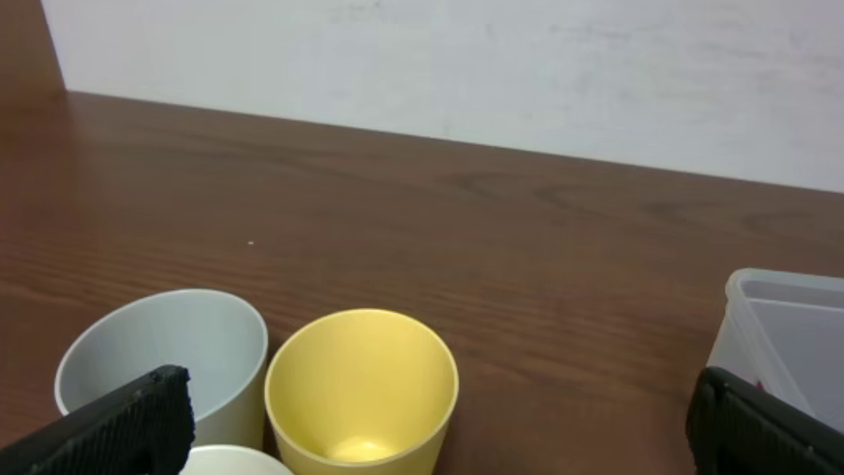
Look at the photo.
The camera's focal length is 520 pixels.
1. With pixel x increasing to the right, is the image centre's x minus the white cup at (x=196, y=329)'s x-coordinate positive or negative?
positive
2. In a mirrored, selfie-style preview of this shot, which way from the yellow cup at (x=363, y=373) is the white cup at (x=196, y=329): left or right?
right
